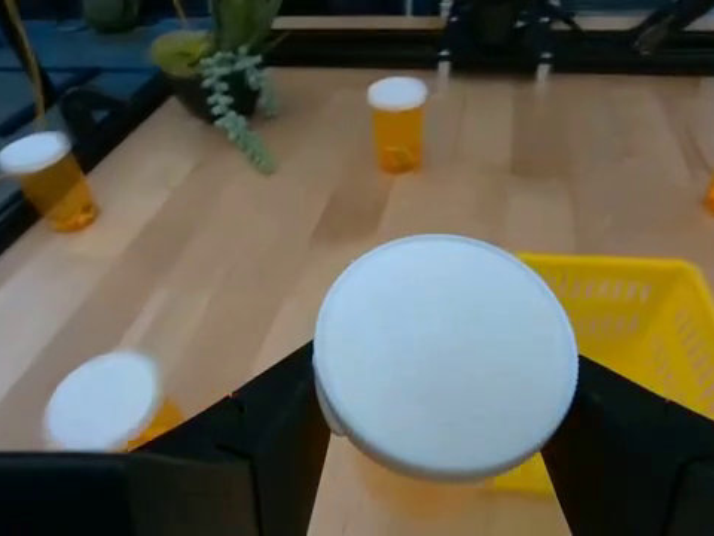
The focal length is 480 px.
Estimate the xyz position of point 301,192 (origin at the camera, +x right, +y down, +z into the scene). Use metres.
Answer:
(-0.046, -0.063, 0.406)

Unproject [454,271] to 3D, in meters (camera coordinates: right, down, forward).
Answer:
(0.017, 0.001, 0.085)

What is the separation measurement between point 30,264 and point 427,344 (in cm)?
39.3

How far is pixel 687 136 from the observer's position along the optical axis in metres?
0.41

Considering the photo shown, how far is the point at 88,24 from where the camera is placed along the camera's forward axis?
124.69 inches

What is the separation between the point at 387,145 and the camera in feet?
1.31

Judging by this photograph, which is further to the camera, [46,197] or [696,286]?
[46,197]

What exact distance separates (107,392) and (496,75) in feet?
1.63

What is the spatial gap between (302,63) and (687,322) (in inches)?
20.06

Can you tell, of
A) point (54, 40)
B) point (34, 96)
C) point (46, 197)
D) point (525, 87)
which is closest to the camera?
point (46, 197)

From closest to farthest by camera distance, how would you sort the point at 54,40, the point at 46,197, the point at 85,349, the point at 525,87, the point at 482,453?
the point at 482,453 → the point at 85,349 → the point at 46,197 → the point at 525,87 → the point at 54,40

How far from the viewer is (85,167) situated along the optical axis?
0.46 meters

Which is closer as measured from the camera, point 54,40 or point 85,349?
point 85,349

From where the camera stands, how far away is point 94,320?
1.062 feet

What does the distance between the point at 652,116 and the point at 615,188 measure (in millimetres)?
128

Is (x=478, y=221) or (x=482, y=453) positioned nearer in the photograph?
(x=482, y=453)

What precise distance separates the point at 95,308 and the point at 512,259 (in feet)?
1.05

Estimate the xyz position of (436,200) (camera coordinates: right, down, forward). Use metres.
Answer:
(0.064, -0.054, 0.383)

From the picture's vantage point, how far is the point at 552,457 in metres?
0.09

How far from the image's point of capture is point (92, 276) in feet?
1.17

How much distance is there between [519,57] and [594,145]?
0.15 metres

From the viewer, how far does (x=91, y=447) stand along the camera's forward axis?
0.18m

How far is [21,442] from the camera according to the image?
263 mm
